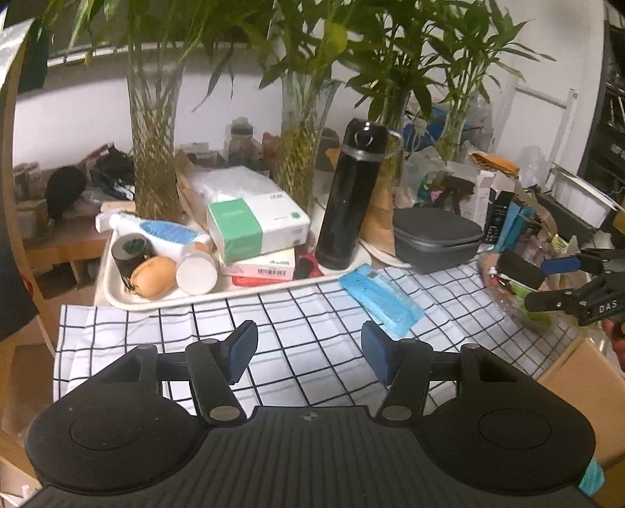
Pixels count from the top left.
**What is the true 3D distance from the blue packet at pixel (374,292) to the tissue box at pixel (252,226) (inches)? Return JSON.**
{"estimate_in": 7.8}

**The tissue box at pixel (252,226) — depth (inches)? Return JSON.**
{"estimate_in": 15.0}

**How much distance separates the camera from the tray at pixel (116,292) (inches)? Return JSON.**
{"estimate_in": 12.9}

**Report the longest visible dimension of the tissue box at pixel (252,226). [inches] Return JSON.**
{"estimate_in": 5.5}

